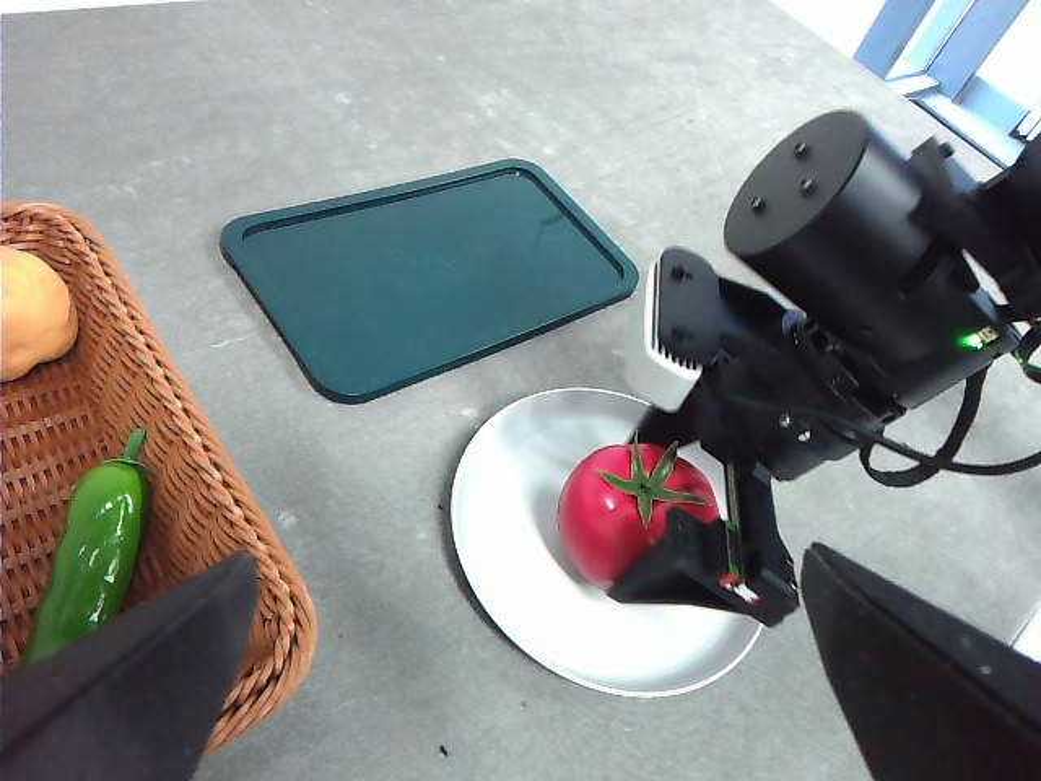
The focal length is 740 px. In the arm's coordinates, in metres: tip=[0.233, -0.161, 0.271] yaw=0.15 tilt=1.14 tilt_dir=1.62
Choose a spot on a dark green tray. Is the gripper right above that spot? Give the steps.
Dark green tray: pixel (426, 269)
Spot straight below the gripper: below the image
Offset right in the image ~ -0.030 m
Offset up in the image ~ 0.366 m
Image right, in the arm's axes = (cos(yaw), sin(yaw)) = (cos(0.15), sin(0.15)) = (0.989, 0.149)
Image up, in the arm's axes = (-sin(yaw), cos(yaw)) = (-0.149, 0.989)
Move = offset right * image right + offset up * image up = -0.030 * (0.989, 0.149) + 0.366 * (-0.149, 0.989) = (-0.084, 0.358) m
Target = tip + move = (0.233, -0.161) + (-0.084, 0.358) = (0.149, 0.197) m
Length of the move = sqrt((-0.084)**2 + 0.358**2) = 0.368 m
Lined up (within 0.02 m)? 0.368 >= 0.02, so no
